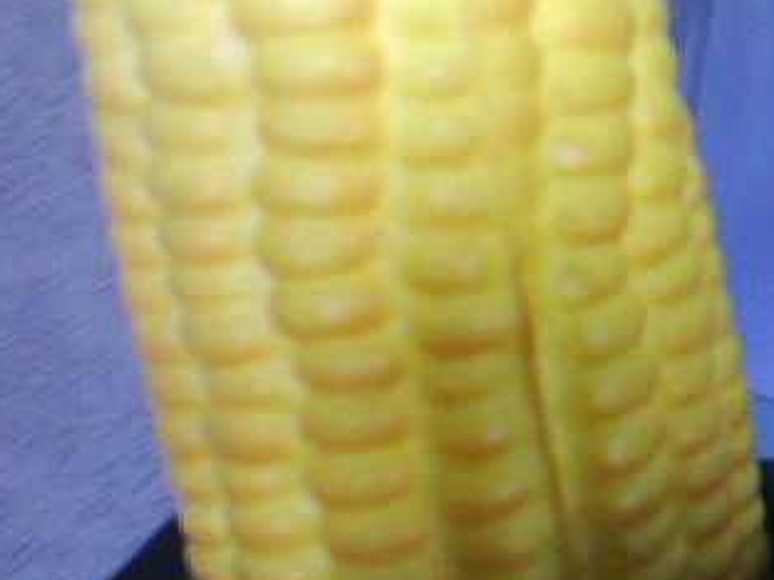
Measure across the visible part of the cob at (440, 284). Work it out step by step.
Actual span ≈ 4.4 cm
Endpoints: (140, 346), (714, 229)
Apparent span = sqrt((714 - 140)^2 + (346 - 229)^2) = 586 px
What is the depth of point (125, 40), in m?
0.084
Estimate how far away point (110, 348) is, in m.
0.441
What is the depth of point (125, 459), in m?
0.421
